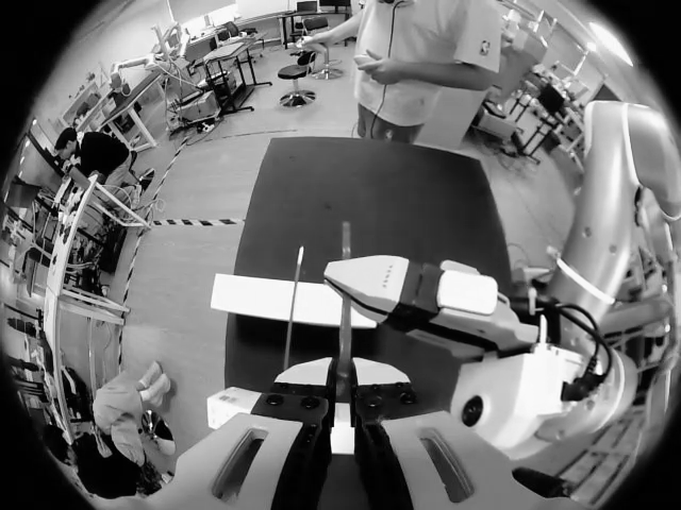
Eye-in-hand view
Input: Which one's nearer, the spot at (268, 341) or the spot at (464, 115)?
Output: The spot at (268, 341), it seems.
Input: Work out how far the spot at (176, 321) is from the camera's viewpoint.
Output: Depth: 113.1cm.
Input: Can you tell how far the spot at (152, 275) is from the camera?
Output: I'd estimate 121.4cm.
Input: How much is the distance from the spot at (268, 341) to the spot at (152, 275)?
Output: Close to 150.1cm.
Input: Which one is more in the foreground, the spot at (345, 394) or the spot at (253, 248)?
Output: I'd say the spot at (345, 394).
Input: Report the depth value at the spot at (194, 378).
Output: Around 102.4cm.
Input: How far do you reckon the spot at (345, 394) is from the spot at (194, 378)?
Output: I'd say 122.1cm.
